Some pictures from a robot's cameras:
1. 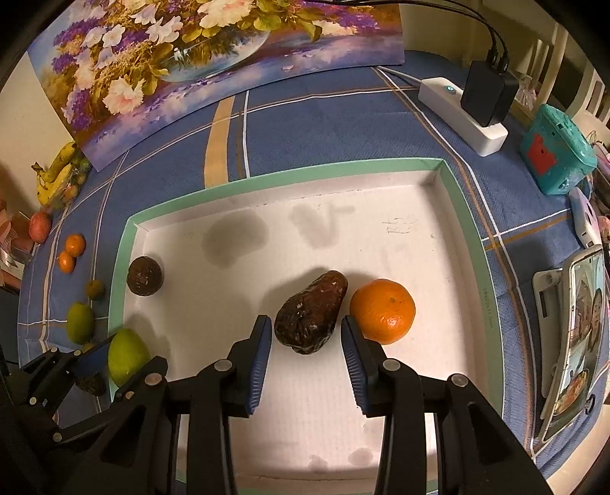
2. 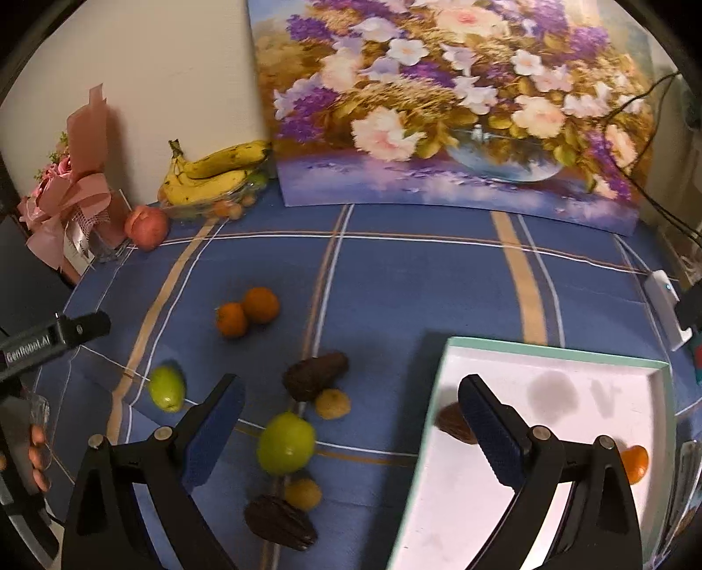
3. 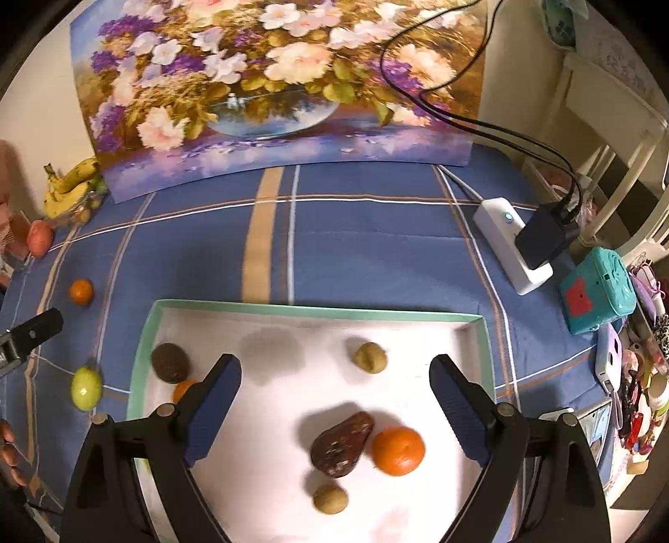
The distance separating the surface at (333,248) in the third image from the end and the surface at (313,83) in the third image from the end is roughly 10 inches.
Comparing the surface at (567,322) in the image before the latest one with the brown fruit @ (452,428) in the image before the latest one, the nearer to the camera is the brown fruit @ (452,428) in the image before the latest one.
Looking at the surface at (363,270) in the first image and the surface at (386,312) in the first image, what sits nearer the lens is the surface at (386,312) in the first image.
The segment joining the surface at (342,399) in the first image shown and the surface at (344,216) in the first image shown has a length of 5 inches.
